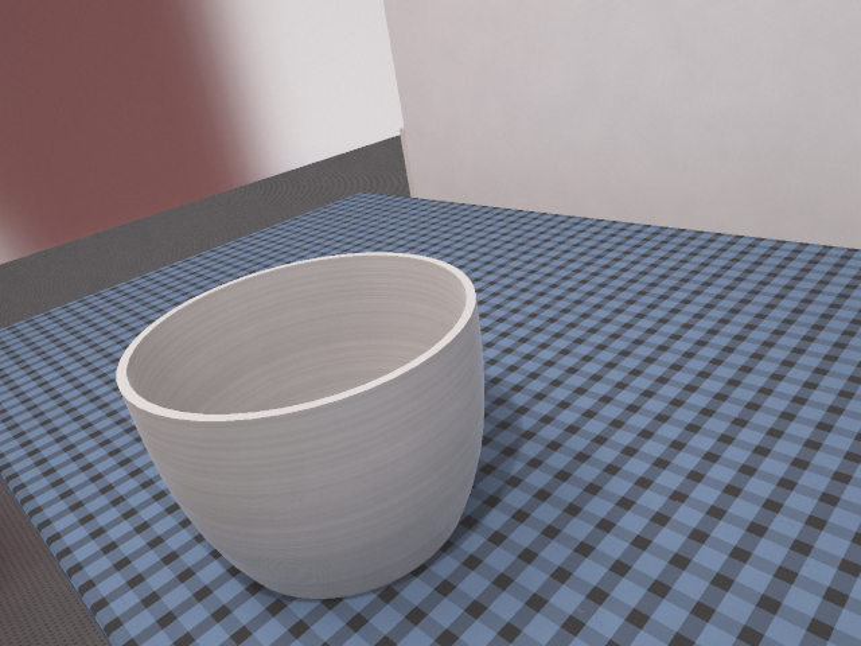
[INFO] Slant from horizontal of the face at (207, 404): 83°
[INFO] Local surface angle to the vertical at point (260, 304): 1°
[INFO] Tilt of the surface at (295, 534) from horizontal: 82°
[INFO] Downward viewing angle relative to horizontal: 26°
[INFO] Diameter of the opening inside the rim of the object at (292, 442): 6.7 inches
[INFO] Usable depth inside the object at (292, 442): 4.8 inches
